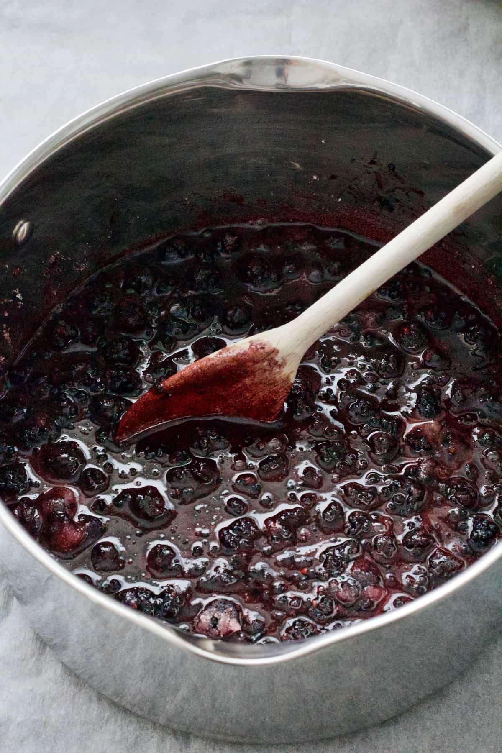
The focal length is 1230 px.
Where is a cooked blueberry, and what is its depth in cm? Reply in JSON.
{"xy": [60, 462], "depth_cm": 47.0}
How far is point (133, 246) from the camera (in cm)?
53.0
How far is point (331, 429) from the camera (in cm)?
47.9
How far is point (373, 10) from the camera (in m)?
0.611
